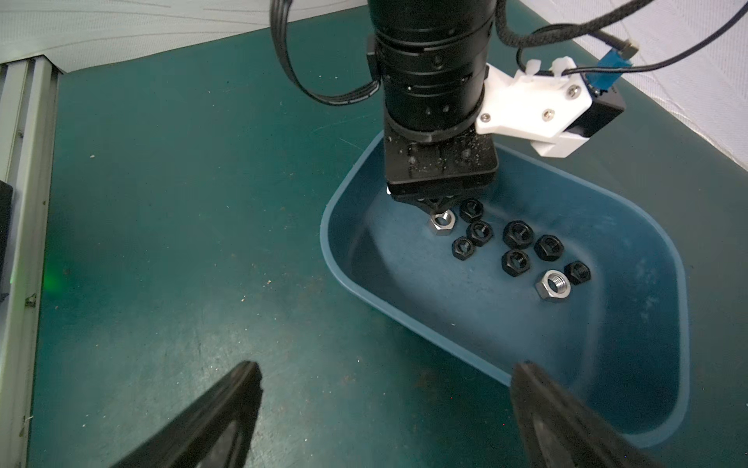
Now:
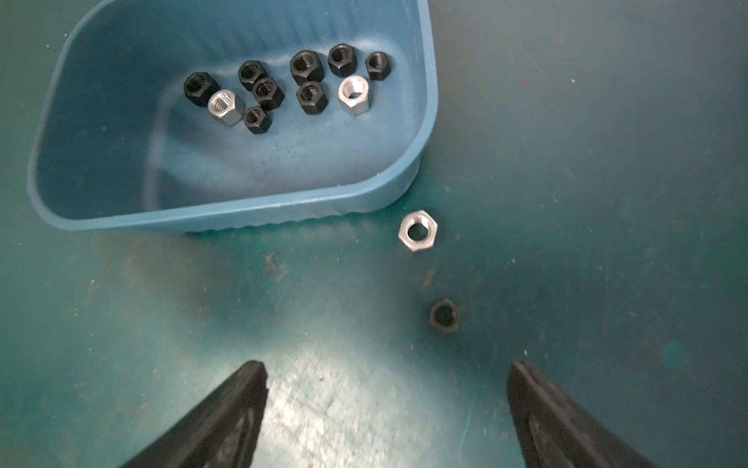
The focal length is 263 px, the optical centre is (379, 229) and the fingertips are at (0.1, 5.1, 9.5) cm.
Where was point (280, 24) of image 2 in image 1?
[519, 197]
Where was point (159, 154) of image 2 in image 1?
[373, 219]
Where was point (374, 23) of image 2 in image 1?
[589, 241]
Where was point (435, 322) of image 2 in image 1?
out of view
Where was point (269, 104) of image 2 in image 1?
[477, 243]
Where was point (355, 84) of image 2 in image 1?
[560, 280]
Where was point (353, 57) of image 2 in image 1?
[560, 253]
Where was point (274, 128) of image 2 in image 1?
[471, 262]
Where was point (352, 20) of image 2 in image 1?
[575, 229]
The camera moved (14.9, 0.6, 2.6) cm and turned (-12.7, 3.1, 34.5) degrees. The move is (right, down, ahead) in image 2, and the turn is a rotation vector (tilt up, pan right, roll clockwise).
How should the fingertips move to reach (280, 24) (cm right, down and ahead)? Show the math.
In image 1: (519, 197)
Lens distortion: small
Corrected for the turn = (519, 197) rotated by (12.7, -3.1, -34.5) degrees = (451, 64)
Shift in x = 451 - 280 = 171 px
Pixels from centre = 451 - 379 = 72 px
Depth = (focal length * move right - pixels from centre * move ahead) / shift = (263 * 14.9 - 72 * 2.6) / 171 = (3918.7 - 187.2) / 171 = 3731.5 / 171 = 21.8 cm
Right of the camera ~ -8.3 cm
Down from the camera ~ -15.9 cm
From the fingertips = (right, down, depth) - fingertips = (-8.3, -15.9, 21.8) - (0.1, 5.1, 9.5) = (-8.4, -21.0, 12.3) cm
Between the fingers? no
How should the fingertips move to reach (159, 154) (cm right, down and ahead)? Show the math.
In image 1: (373, 219)
Lens distortion: small
Corrected for the turn = (373, 219) rotated by (12.7, -3.1, -34.5) degrees = (337, 172)
Shift in x = 337 - 159 = 178 px
Pixels from centre = 337 - 379 = -42 px
Depth = (focal length * move right - pixels from centre * move ahead) / shift = (263 * 14.9 - (-42) * 2.6) / 178 = (3918.7 - (-109.2)) / 178 = 4027.9 / 178 = 22.6 cm
Right of the camera ~ -19.0 cm
Down from the camera ~ -6.0 cm
From the fingertips = (right, down, depth) - fingertips = (-19.0, -6.0, 22.6) - (0.1, 5.1, 9.5) = (-19.1, -11.1, 13.1) cm
Between the fingers? no
